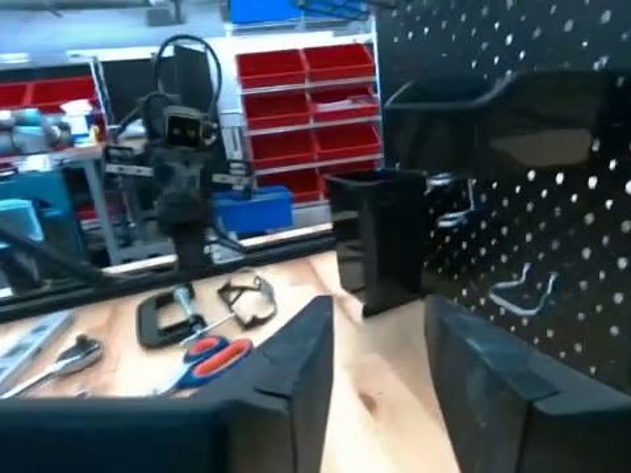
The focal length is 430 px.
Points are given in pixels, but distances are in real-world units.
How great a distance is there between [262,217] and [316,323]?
2720 millimetres

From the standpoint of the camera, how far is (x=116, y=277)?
70.7 cm

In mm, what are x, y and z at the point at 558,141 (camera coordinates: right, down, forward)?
(160, -63, 270)

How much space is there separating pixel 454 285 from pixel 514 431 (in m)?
0.39

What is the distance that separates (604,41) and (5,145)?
288.0 centimetres

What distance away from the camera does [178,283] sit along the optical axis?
721 millimetres

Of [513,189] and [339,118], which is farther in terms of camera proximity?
[339,118]

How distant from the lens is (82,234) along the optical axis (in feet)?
8.64

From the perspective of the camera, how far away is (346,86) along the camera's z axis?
3865 mm

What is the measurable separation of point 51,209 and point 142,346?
7.577ft

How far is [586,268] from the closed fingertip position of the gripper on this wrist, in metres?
0.26

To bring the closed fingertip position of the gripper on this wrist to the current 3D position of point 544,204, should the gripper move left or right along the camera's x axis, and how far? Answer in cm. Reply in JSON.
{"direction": "right", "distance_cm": 16.0}

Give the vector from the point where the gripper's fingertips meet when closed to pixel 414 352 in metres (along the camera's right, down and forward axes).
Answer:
(0.088, 0.103, 0.330)

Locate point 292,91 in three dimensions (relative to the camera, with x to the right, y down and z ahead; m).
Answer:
(-0.198, -1.289, 3.782)

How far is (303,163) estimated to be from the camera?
155.84 inches

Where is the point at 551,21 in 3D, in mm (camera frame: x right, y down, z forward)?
(161, -147, 280)

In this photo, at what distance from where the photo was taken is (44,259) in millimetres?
658

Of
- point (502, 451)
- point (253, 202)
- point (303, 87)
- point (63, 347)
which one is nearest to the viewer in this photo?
point (502, 451)

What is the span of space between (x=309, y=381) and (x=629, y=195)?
276 mm

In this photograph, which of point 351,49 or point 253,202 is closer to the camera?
point 253,202

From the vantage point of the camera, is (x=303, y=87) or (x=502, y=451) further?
(x=303, y=87)

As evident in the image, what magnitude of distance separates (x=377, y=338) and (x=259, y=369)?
0.43 metres

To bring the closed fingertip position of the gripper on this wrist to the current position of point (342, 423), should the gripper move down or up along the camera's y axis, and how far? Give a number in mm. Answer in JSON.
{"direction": "down", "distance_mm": 139}

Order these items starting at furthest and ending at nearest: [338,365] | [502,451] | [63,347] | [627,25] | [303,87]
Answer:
[303,87] → [63,347] → [338,365] → [627,25] → [502,451]

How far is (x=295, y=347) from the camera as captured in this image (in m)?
0.07

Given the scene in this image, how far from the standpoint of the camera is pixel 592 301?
293mm

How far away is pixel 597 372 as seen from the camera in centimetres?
29.9
